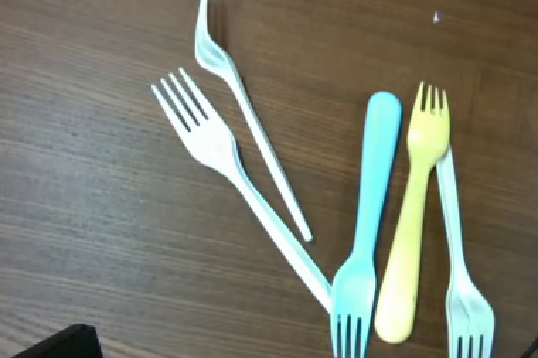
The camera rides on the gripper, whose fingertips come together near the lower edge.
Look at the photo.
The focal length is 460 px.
Figure out the distance from the fingertips to the pale plastic utensil at pixel (354, 278). [m] Answer in JSON. Answer: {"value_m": 0.168}
gripper pushed 0.2 metres where it points... still short of the white fork at pixel (470, 316)? Answer in JSON. Answer: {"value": false}
Please report the distance between the fingertips and the yellow fork at pixel (429, 120). [m] Answer in JSON. Answer: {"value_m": 0.212}
Relative to the TCP, is the white fork at pixel (470, 316) off to the right? Answer in JSON. Answer: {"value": true}
